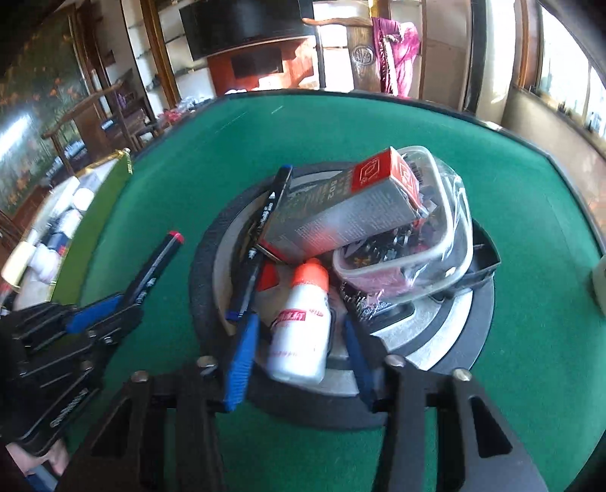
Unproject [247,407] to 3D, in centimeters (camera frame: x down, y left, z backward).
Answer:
(8.4, 2.9, -10.9)

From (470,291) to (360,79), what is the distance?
3.324 ft

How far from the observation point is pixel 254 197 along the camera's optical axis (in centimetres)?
21.2

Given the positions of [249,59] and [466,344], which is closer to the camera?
[466,344]

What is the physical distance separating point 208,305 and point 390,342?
0.391ft

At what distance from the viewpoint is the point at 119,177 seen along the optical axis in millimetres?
256

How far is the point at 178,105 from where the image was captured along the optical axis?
1.959m

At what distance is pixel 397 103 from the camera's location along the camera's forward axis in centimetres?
36.7

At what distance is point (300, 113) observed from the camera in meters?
0.345

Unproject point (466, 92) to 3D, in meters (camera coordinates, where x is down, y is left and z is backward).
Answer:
(-1.162, -1.176, -1.008)

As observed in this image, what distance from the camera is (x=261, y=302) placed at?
0.480 feet

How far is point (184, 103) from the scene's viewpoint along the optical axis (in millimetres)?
1920

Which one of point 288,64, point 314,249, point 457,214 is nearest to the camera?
point 457,214

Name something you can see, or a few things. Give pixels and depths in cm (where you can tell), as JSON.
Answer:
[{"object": "blue-capped black marker", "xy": [249, 276], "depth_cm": 14.3}, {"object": "clear lidded tub", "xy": [436, 257]}, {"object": "orange cap", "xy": [310, 275], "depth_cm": 12.9}]

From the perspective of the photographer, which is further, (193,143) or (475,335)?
(193,143)

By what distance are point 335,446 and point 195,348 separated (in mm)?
103

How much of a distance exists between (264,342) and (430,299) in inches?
4.26

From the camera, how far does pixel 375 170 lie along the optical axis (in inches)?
3.66
